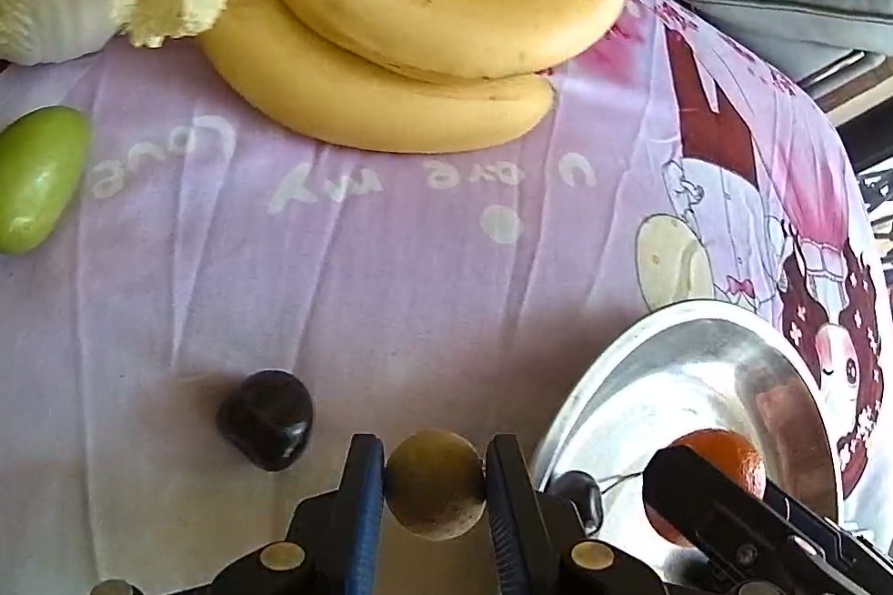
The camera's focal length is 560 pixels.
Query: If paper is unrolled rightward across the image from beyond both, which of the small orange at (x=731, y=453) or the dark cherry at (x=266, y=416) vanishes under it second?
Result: the small orange
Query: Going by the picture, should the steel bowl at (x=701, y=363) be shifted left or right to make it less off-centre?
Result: left
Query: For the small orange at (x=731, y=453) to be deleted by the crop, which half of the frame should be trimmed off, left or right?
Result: right
